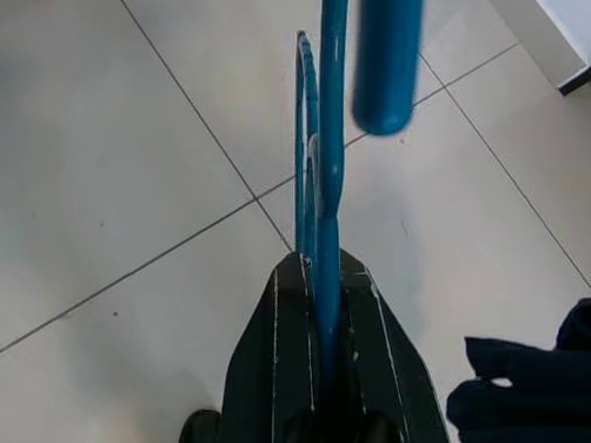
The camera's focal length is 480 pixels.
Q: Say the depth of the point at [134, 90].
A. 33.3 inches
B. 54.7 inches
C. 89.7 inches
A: A
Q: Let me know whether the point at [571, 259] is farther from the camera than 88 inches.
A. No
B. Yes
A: A
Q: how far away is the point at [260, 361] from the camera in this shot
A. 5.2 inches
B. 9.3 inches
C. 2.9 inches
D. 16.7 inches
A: C
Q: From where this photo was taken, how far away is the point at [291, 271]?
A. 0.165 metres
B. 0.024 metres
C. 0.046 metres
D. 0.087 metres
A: D
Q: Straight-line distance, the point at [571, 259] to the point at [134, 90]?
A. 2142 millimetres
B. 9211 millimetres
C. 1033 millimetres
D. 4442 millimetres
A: C
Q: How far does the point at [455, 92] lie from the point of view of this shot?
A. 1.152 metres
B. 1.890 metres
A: A
